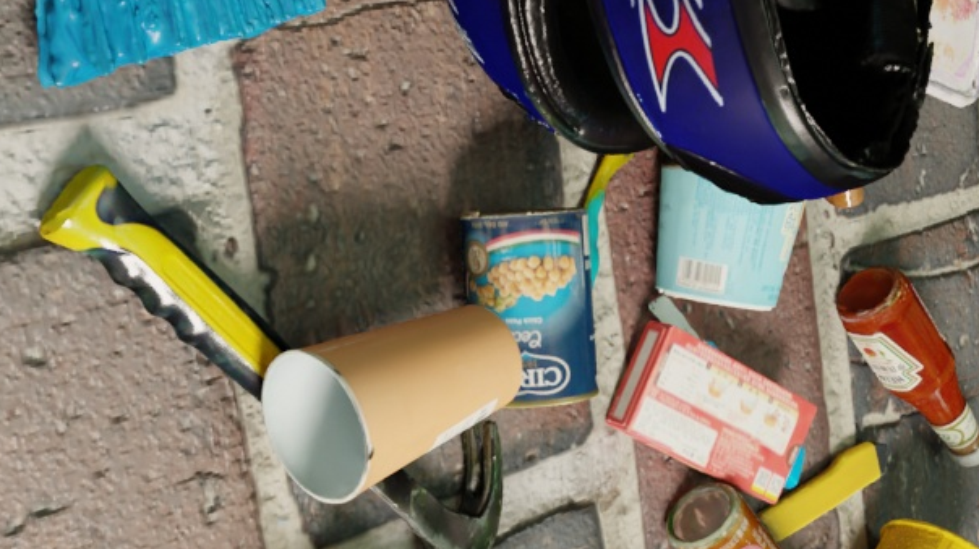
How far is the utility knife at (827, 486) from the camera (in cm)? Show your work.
Edges: (765, 527), (877, 454)
Real span across the view ≈ 9.9 cm
Span in pixels = sqrt((877 - 765)^2 + (527 - 454)^2) = 134 px
Focal length ≈ 1490 px
Distance from the camera = focal length * real span / span in pixels = 1490 * 9.9 / 134 = 110.1 cm
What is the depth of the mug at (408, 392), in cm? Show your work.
Edges: (267, 435), (523, 369)
Real span across the view ≈ 13.5 cm
Span in pixels = sqrt((523 - 267)^2 + (435 - 369)^2) = 264 px
Distance from the camera = focal length * real span / span in pixels = 1490 * 13.5 / 264 = 76.2 cm
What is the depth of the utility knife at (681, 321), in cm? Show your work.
Edges: (660, 293), (799, 478)
Real span across the view ≈ 16.0 cm
Span in pixels = sqrt((799 - 660)^2 + (478 - 293)^2) = 231 px
Distance from the camera = focal length * real span / span in pixels = 1490 * 16.0 / 231 = 103.2 cm
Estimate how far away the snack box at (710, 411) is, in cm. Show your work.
Edges: (618, 381), (800, 467)
Real span across the view ≈ 13.4 cm
Span in pixels = sqrt((800 - 618)^2 + (467 - 381)^2) = 201 px
Distance from the camera = focal length * real span / span in pixels = 1490 * 13.4 / 201 = 99.3 cm
